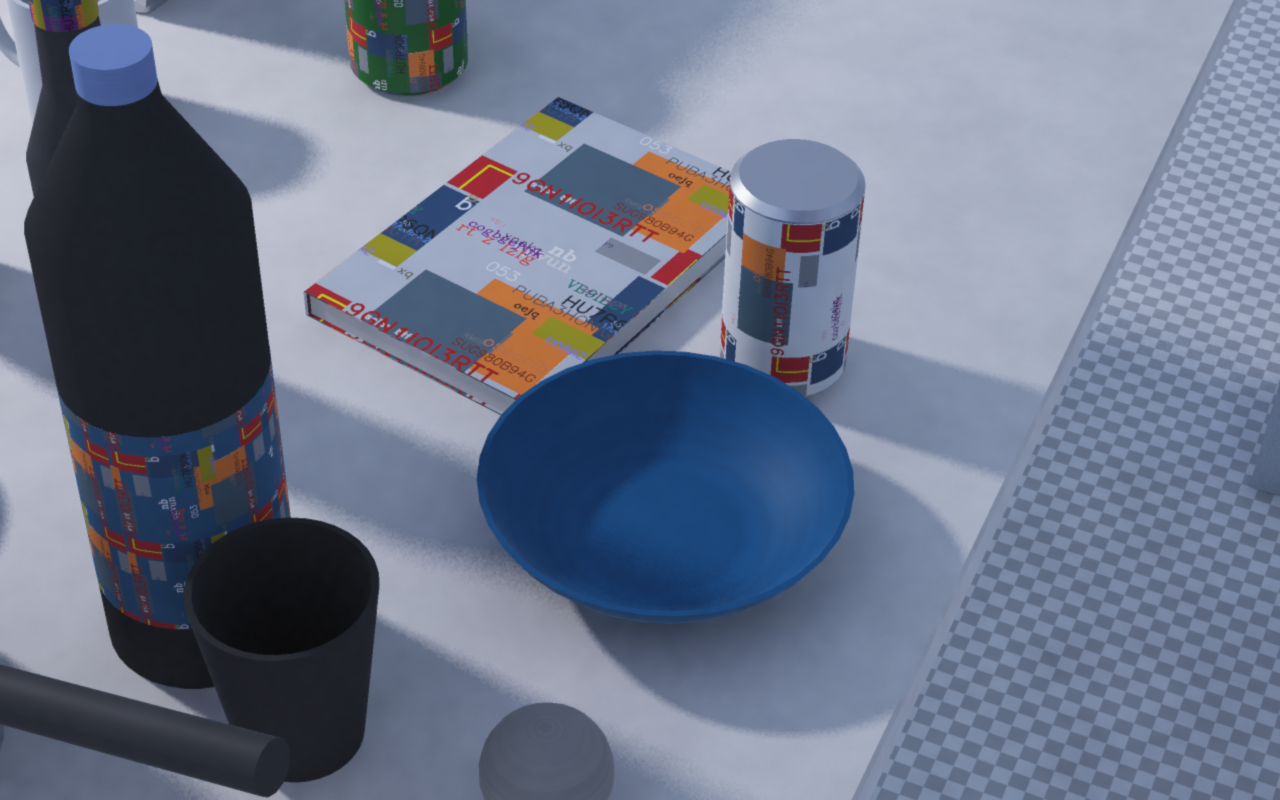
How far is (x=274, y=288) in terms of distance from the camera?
3.945 ft

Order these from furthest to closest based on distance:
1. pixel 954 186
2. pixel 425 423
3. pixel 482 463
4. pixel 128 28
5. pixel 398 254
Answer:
pixel 954 186 > pixel 398 254 > pixel 425 423 > pixel 482 463 > pixel 128 28

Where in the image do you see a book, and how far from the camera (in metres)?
(533,257), 1.199 metres

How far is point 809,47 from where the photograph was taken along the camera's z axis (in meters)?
1.384

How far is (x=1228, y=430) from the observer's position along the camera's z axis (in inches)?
85.47

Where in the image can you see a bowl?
(665, 485)

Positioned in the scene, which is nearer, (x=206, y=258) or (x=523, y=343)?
(x=206, y=258)

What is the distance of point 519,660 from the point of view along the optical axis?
1.012 meters

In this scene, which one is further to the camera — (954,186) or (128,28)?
(954,186)

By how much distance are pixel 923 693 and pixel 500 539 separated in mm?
976

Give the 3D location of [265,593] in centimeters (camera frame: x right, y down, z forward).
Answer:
(-16.2, 8.3, 96.2)

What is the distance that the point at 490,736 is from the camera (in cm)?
92.4

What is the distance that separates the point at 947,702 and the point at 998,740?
0.185 ft

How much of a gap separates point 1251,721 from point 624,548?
3.335 ft

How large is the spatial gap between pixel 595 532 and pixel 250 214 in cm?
27.1

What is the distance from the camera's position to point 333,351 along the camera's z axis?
1.166 meters

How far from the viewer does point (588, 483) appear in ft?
3.578

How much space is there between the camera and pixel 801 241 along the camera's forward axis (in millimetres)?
1070

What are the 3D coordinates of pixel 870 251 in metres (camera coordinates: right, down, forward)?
(0.128, -0.082, 1.236)
